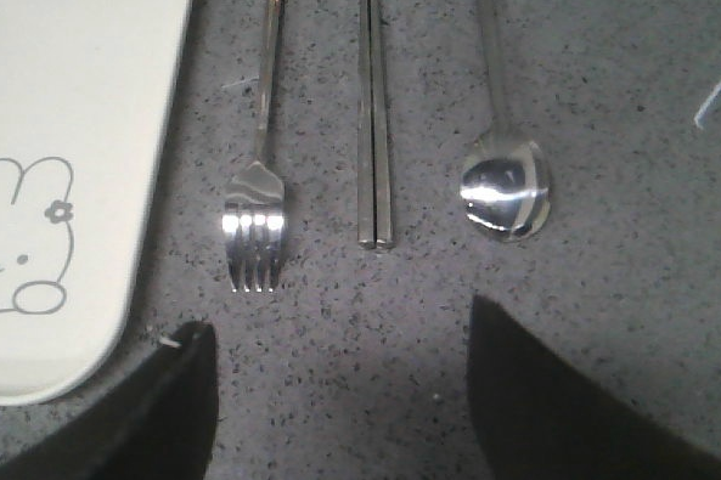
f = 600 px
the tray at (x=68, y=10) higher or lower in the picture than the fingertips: higher
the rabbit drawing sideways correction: 13.8 cm left
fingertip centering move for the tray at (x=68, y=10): 14.1 cm left, then 5.2 cm up
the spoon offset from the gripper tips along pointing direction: 14.0 cm
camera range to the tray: 31.0 cm
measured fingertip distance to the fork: 12.9 cm
